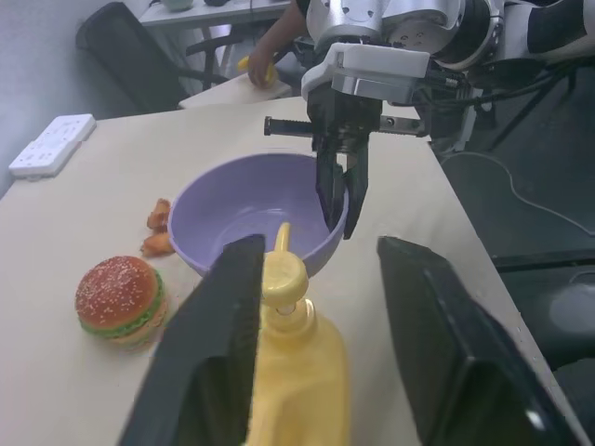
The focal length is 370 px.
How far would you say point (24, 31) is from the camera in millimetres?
820

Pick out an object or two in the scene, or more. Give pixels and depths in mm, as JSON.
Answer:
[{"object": "toy burger", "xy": [116, 299], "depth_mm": 369}]

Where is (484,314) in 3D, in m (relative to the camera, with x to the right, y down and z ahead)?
(0.037, 0.018, 0.072)

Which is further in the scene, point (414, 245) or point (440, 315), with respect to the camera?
point (414, 245)

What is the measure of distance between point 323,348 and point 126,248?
0.377 m

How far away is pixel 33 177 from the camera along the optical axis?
2.259ft

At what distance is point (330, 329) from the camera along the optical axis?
235 millimetres

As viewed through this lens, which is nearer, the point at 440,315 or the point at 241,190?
the point at 440,315

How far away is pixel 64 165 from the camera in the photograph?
2.286 feet

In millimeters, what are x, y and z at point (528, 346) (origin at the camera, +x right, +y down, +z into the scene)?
(210, 111, 330)

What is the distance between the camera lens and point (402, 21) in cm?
27.1

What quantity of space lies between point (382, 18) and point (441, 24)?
48mm

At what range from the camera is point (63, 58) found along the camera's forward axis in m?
0.902

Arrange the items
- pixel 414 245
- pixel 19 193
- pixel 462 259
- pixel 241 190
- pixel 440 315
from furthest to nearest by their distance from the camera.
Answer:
1. pixel 19 193
2. pixel 462 259
3. pixel 241 190
4. pixel 414 245
5. pixel 440 315

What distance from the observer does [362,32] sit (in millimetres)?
255

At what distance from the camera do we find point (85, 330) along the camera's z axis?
15.01 inches

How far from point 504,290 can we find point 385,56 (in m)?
0.302

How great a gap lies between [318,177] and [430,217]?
260 mm
